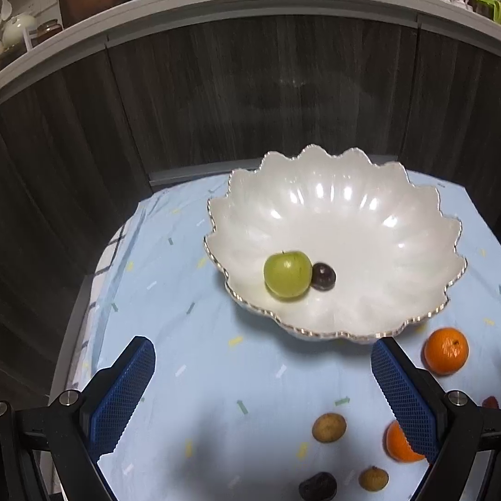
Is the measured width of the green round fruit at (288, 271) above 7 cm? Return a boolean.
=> false
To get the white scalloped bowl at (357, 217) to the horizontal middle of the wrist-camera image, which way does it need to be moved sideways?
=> left
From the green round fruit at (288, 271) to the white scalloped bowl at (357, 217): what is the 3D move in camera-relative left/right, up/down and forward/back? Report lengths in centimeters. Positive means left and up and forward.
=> -10.3, 6.9, 9.9
